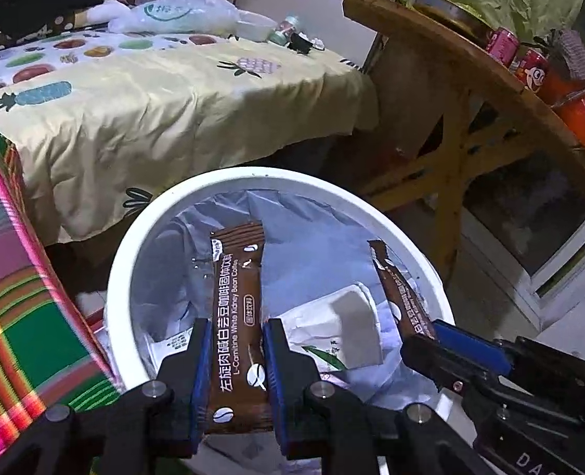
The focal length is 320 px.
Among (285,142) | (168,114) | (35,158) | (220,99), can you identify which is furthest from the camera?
(285,142)

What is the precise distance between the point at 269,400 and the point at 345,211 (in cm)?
21.0

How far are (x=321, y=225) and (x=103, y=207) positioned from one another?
0.370 meters

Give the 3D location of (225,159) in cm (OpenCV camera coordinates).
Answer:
(-13.7, -16.4, 64.4)

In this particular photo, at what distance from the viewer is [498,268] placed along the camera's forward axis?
43.39 inches

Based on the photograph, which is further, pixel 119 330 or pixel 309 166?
pixel 309 166

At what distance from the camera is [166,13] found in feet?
2.246

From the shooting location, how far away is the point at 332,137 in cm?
105.7

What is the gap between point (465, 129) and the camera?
476 millimetres

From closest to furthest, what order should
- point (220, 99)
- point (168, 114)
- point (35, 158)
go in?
point (35, 158) → point (168, 114) → point (220, 99)

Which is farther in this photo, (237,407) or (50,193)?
(50,193)

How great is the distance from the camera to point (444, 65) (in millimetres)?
426

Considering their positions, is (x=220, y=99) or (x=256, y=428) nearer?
(x=256, y=428)

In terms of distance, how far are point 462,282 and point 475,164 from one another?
623mm

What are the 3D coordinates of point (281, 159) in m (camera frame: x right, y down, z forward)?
(-0.031, -0.244, 0.988)

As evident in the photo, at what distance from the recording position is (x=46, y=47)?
19.58 inches

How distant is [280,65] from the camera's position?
2.468 ft

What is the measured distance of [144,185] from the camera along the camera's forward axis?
50.8cm

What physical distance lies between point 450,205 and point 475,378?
506mm

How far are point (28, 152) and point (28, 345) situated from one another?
32.6 cm

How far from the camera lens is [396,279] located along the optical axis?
0.170 metres

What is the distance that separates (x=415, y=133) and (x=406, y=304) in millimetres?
985

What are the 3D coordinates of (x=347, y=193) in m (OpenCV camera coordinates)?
(0.049, -0.039, 0.280)
